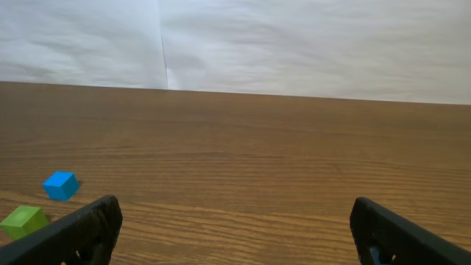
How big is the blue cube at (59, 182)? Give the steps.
Actual size ≈ 3.9 cm
Endpoints: (52, 174), (70, 196)
Size in pixels = √((70 − 52)² + (196 − 174)²) = 28 px
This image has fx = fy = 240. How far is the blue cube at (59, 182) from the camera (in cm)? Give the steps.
Depth = focal length × actual size / size in pixels = 240 × 3.9 / 28 = 33.4 cm
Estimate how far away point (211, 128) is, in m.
0.485
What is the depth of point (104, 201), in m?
0.091
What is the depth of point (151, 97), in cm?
60.6
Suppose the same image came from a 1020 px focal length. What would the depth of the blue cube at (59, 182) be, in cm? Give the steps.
Depth = focal length × actual size / size in pixels = 1020 × 3.9 / 28 = 142.1 cm
